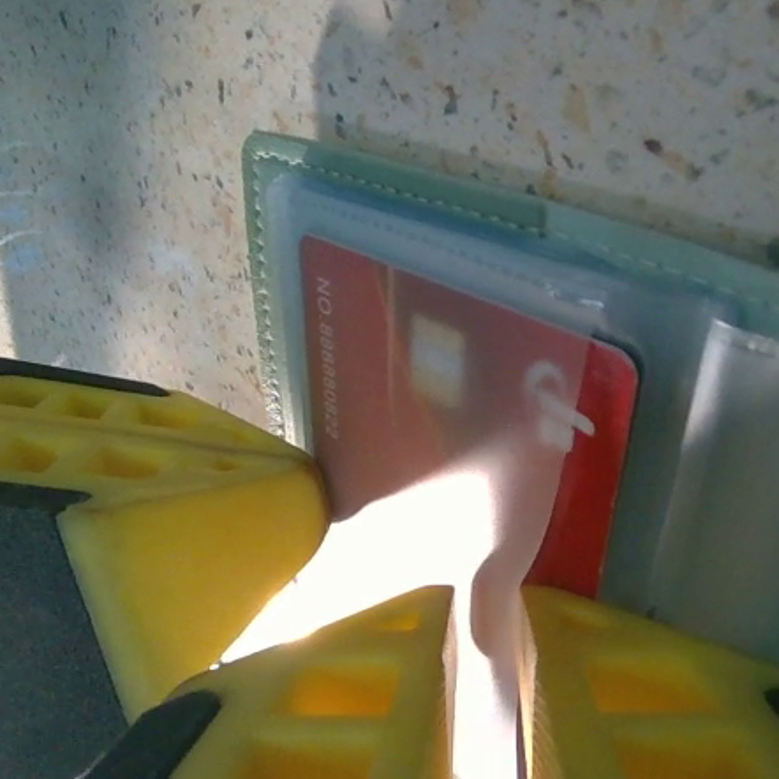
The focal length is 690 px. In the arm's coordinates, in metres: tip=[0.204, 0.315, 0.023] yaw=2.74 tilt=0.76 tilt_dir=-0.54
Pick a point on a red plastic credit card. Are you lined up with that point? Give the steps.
Red plastic credit card: pixel (439, 383)
Spot straight below the gripper: (495, 612)
Error right in the image ≈ -0.008 m
Error up in the image ≈ 0.032 m
Image right, in the arm's axes = (cos(yaw), sin(yaw)) = (cos(2.74), sin(2.74)) = (-0.920, 0.391)
Image up, in the arm's axes = (-sin(yaw), cos(yaw)) = (-0.391, -0.920)
Move = error right × image right + error up × image up = -0.008 × (-0.920, 0.391) + 0.032 × (-0.391, -0.920) = (-0.005, -0.033) m
New position = tip + move = (0.204, 0.315) + (-0.005, -0.033) = (0.199, 0.282) m
Length of the move = √((-0.005)² + (-0.033)²) = 0.033 m
Lined up (within 0.02 m)? 0.033 ≥ 0.02, so no
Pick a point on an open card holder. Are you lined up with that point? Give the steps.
Open card holder: pixel (422, 200)
Spot straight below the gripper: (495, 612)
Error right in the image ≈ -0.020 m
Error up in the image ≈ 0.053 m
Image right, in the arm's axes = (cos(yaw), sin(yaw)) = (cos(2.74), sin(2.74)) = (-0.920, 0.391)
Image up, in the arm's axes = (-sin(yaw), cos(yaw)) = (-0.391, -0.920)
Move = error right × image right + error up × image up = -0.020 × (-0.920, 0.391) + 0.053 × (-0.391, -0.920) = (-0.002, -0.057) m
New position = tip + move = (0.204, 0.315) + (-0.002, -0.057) = (0.202, 0.258) m
Length of the move = √((-0.002)² + (-0.057)²) = 0.057 m
Lined up (within 0.02 m)? 0.057 ≥ 0.02, so no
